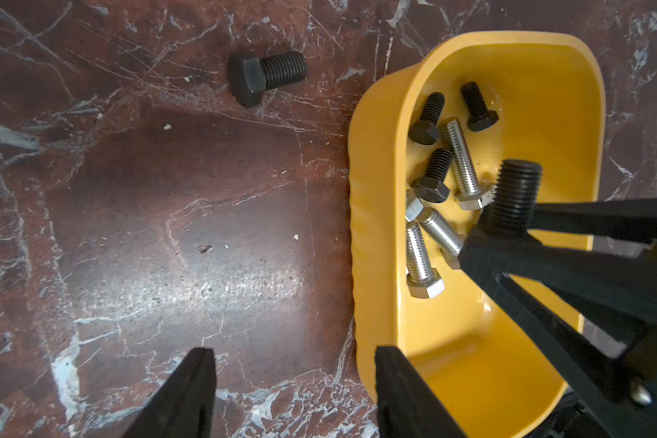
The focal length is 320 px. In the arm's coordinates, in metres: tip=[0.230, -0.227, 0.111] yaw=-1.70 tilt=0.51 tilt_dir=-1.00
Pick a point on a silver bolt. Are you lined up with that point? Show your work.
Silver bolt: at (639, 392)
Going straight down, the gripper lands at: (226, 252)
Offset right in the picture ≈ 0.107 m
Offset up in the picture ≈ -0.014 m
Picture right, in the arm's axes = (cos(yaw), sin(yaw)) = (cos(-1.70), sin(-1.70)) = (-0.129, -0.992)
Picture up, in the arm's axes = (-sin(yaw), cos(yaw)) = (0.992, -0.129)
Move = offset right · picture right + offset up · picture up = 0.107 · (-0.129, -0.992) + (-0.014) · (0.992, -0.129) = (-0.028, -0.104) m
New position = tip + move = (0.230, -0.227) + (-0.028, -0.104) = (0.202, -0.331) m
Distance to move = √((-0.028)² + (-0.104)²) = 0.108 m
Lined up (within 0.02 m)? 0.108 ≥ 0.02, so no
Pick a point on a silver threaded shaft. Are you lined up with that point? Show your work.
Silver threaded shaft: at (451, 130)
Going straight down, the gripper lands at: (226, 252)
Offset right in the picture ≈ 0.156 m
Offset up in the picture ≈ 0.067 m
Picture right, in the arm's axes = (cos(yaw), sin(yaw)) = (cos(-1.70), sin(-1.70)) = (-0.129, -0.992)
Picture up, in the arm's axes = (-sin(yaw), cos(yaw)) = (0.992, -0.129)
Move = offset right · picture right + offset up · picture up = 0.156 · (-0.129, -0.992) + 0.067 · (0.992, -0.129) = (0.046, -0.163) m
New position = tip + move = (0.230, -0.227) + (0.046, -0.163) = (0.276, -0.390) m
Distance to move = √(0.046² + (-0.163)²) = 0.169 m
Lined up (within 0.02 m)? 0.169 ≥ 0.02, so no
